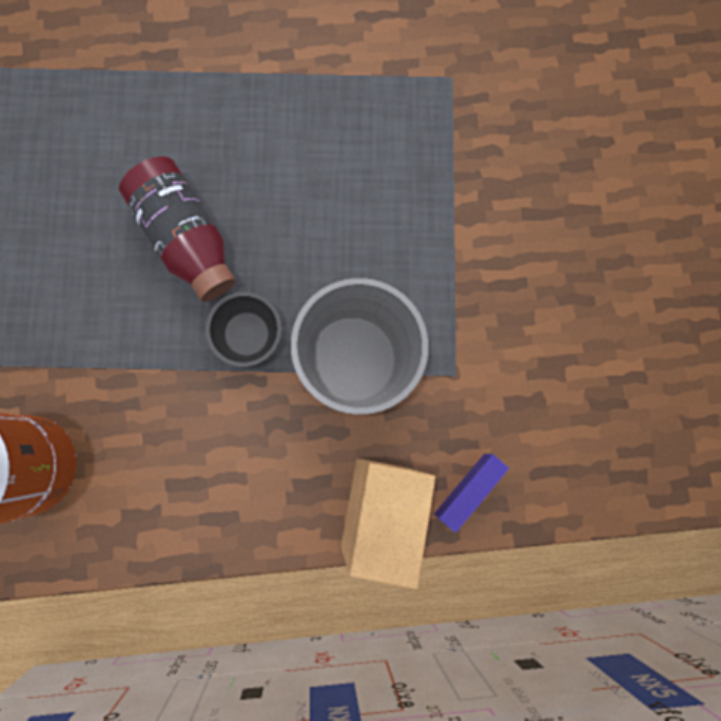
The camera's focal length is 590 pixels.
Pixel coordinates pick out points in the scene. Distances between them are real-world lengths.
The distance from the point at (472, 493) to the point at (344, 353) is 5.5 in.
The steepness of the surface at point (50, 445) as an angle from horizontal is 90 deg.
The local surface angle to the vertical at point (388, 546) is 90 deg.
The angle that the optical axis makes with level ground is 81 deg.
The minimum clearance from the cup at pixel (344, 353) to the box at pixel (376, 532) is 1.2 in.
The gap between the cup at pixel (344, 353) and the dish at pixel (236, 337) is 0.7 in.
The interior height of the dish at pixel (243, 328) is 0.8 in.
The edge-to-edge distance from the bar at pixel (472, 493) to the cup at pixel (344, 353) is 3.2 in.
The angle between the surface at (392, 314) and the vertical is 8 deg.
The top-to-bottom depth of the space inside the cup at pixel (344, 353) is 2.6 in.
